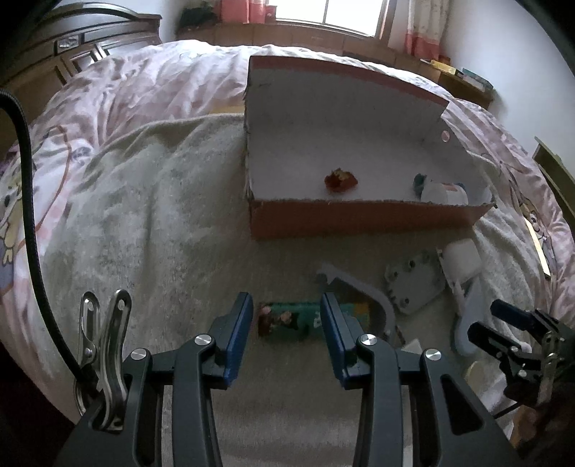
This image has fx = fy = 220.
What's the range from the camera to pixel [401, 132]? 0.268 m
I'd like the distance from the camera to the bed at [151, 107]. 0.267 m
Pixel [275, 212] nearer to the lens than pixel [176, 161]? Yes
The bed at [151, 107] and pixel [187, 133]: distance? 0.142 m
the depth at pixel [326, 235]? 0.177 m
